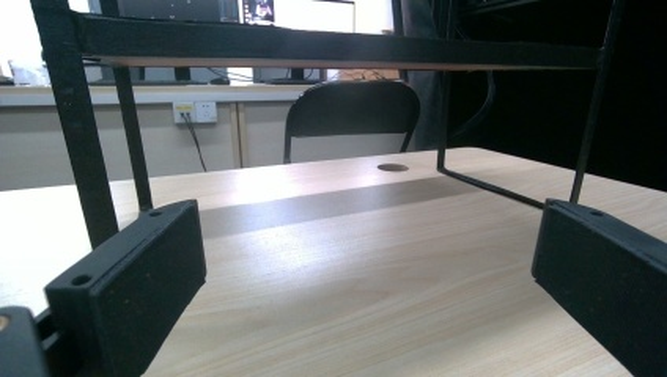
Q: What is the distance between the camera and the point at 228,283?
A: It's 21.9 centimetres away.
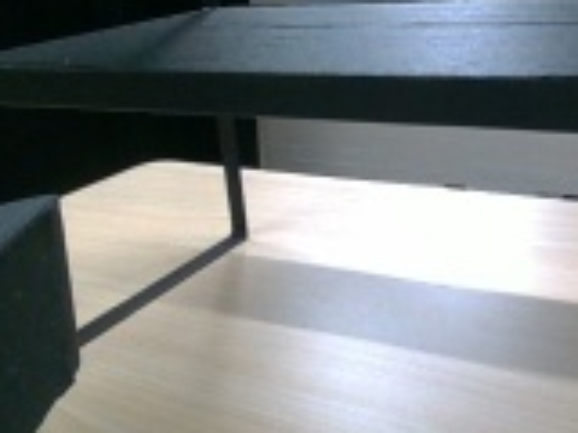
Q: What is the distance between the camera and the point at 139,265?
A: It's 61.0 centimetres away.
